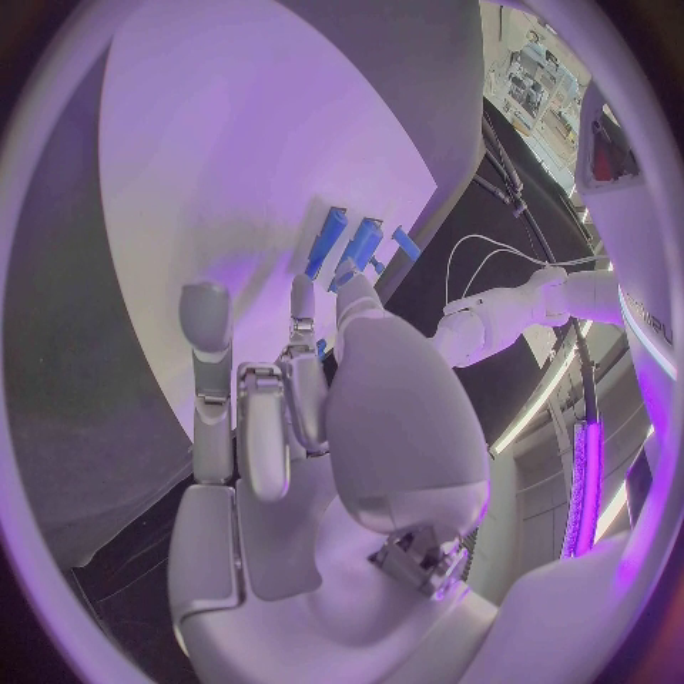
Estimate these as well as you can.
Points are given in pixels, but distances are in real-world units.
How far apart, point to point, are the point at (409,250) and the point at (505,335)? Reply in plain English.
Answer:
distance from the point at (409,250) to the point at (505,335) is roughly 0.270 m
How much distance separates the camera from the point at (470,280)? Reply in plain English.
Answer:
The camera sees the point at (470,280) at a depth of 0.630 m.
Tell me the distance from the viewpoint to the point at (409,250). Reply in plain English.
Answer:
The range from the camera to the point at (409,250) is 0.231 m.
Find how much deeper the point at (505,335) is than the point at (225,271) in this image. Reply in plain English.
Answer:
The difference in camera distance, the point at (505,335) minus the point at (225,271), is 0.204 m.
